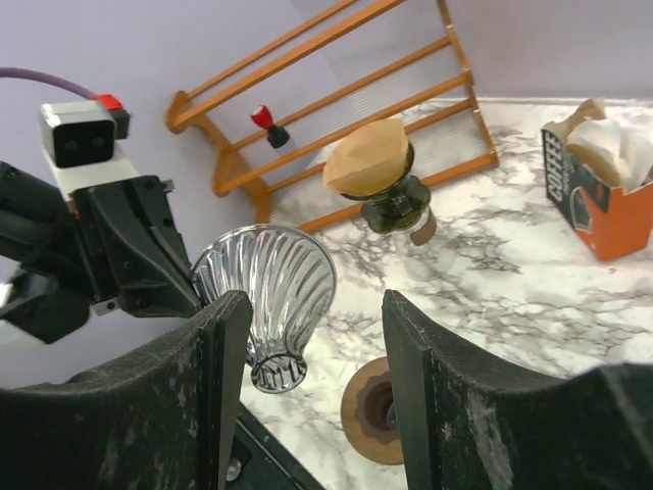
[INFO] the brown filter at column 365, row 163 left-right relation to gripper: right
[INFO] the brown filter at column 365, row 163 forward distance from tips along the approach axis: 29.0cm
